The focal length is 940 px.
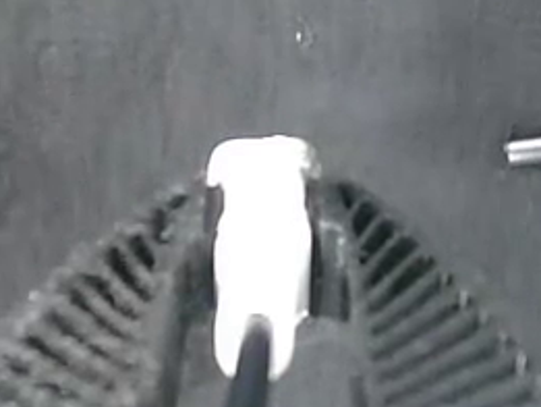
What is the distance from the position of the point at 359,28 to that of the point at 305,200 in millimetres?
53

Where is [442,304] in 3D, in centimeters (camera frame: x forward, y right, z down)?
(10.3, 1.9, 1.1)

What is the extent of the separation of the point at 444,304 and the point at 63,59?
0.10 m

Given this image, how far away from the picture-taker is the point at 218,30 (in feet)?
0.56

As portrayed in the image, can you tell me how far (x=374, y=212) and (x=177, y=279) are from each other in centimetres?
2.9

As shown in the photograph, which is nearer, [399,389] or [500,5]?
[399,389]

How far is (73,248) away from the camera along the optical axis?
0.18 metres

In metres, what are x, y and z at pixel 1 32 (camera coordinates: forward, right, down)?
(0.176, -0.050, -0.032)

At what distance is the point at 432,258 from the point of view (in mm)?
110

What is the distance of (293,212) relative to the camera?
0.12 metres

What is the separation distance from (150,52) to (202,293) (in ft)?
0.23

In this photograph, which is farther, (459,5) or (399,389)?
(459,5)

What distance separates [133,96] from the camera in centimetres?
17.4

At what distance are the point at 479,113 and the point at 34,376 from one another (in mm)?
100

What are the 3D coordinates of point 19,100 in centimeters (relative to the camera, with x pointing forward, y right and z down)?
(17.7, -4.7, -1.9)

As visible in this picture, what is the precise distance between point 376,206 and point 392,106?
0.167 feet

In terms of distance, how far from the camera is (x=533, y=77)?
165 mm

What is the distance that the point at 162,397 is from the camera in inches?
3.79

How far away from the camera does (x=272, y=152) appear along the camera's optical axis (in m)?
0.13

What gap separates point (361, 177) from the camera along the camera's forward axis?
0.17m
